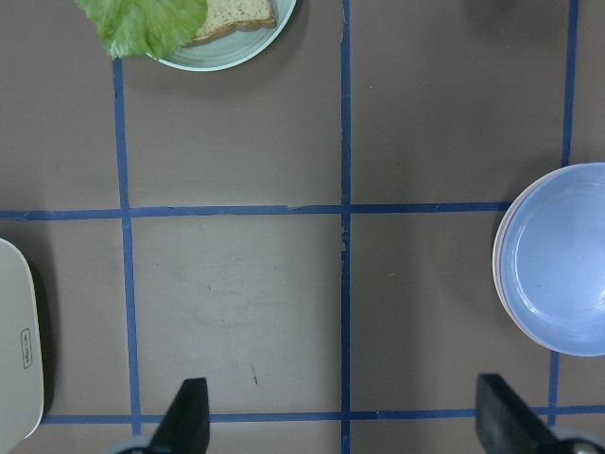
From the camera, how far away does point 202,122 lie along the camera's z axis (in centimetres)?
47.3

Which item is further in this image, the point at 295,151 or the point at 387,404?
the point at 387,404

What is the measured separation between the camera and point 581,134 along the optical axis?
47.9cm

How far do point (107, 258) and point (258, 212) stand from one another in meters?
0.176

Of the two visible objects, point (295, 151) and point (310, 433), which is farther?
point (310, 433)

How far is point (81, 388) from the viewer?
0.503 meters

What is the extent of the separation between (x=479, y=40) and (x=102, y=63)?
40.2 centimetres

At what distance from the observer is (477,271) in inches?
19.44

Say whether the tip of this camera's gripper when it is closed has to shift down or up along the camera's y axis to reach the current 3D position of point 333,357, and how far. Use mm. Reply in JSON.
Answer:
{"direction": "down", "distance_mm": 89}

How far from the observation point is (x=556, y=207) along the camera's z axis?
1.559 ft

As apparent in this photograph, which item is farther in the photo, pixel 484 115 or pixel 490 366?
pixel 490 366

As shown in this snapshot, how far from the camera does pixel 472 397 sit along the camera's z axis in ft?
1.670

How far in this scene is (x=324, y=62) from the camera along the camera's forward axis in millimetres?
467

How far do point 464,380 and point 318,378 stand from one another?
0.557 feet

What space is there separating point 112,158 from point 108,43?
0.380 ft

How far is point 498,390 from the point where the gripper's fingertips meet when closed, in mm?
55

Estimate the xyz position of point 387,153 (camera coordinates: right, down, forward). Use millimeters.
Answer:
(90, -82, 479)

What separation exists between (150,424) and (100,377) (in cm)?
7.9

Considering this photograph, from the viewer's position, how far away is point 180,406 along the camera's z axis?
4.94 inches

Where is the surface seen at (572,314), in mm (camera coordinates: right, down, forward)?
(299, 96, 488)

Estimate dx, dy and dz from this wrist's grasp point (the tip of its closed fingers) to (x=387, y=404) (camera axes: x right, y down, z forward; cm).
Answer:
(8.3, 14.6, 34.8)

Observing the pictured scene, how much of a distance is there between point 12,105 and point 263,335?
0.368m

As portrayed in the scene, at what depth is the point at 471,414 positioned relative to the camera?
512 millimetres

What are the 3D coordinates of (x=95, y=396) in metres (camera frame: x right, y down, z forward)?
(-0.241, 0.194, 0.504)

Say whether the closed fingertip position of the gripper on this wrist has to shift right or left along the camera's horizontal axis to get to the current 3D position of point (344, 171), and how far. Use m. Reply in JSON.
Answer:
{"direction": "right", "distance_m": 0.031}
